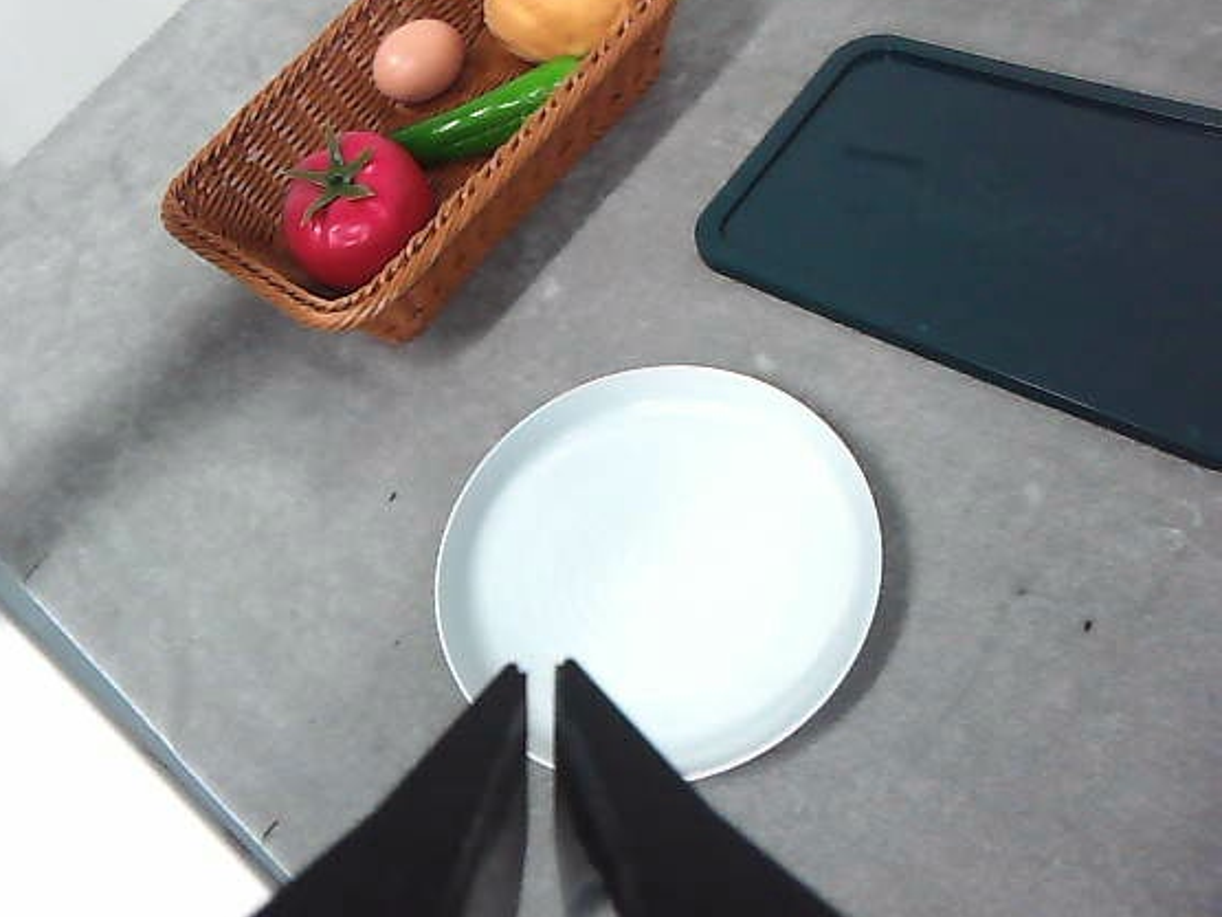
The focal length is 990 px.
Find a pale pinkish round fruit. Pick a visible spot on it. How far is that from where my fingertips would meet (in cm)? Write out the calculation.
Where the fingertips would meet: at (544, 695), depth ≈ 12.3 cm
Pale pinkish round fruit: at (420, 58), depth ≈ 57.5 cm
Ahead = object depth - fingertip depth = 57.5 - 12.3 = 45.2 cm
Right of the fingertips ≈ -6.8 cm
Down from the fingertips ≈ -26.0 cm
Total distance = sqrt(ahead^2 + right^2 + down^2) = sqrt(45.2^2 + (-6.8)^2 + (-26.0)^2) = 52.6 cm
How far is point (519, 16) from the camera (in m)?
0.53
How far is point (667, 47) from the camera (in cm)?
58.2
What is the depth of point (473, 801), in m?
0.09
